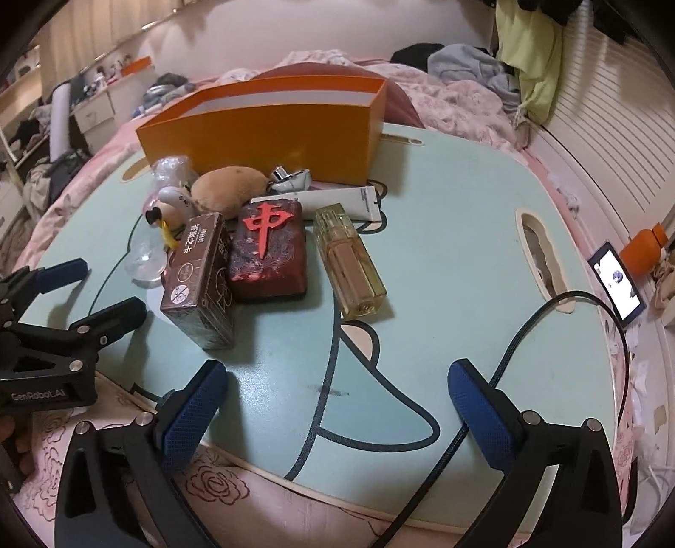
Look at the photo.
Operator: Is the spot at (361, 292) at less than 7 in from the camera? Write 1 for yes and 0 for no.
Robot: 1
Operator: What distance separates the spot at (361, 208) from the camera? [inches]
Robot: Somewhere near 7 in.
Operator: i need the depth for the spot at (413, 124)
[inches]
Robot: Its depth is about 12 in.
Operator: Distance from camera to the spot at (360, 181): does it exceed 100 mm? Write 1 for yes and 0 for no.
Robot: 1
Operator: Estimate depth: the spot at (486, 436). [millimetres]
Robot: The spot at (486, 436) sits about 68 mm away.
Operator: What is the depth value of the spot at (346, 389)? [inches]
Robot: It's about 4 in away.
